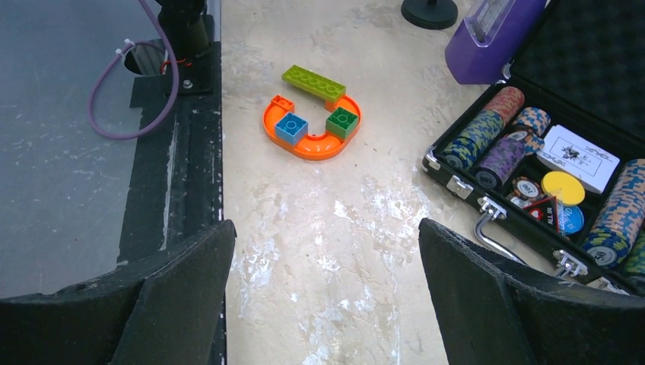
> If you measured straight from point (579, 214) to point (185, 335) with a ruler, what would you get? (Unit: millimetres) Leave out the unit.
460
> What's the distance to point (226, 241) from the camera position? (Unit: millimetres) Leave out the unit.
135
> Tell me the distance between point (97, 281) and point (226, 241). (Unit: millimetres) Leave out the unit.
58
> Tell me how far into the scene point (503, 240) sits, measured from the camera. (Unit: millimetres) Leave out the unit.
396
